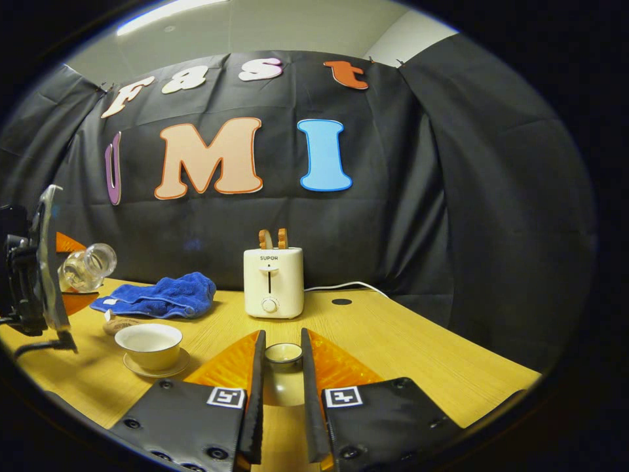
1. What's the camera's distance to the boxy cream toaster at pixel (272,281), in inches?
Approximately 16.8 inches.
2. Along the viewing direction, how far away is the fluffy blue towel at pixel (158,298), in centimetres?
Approximately 35.5 centimetres.
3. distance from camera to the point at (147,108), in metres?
Approximately 0.543 metres.
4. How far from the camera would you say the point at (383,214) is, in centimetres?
Approximately 69.0 centimetres.
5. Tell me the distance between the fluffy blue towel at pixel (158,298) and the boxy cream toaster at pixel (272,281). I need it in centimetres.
Approximately 26.9 centimetres.
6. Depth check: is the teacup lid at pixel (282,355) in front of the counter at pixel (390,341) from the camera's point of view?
Yes.
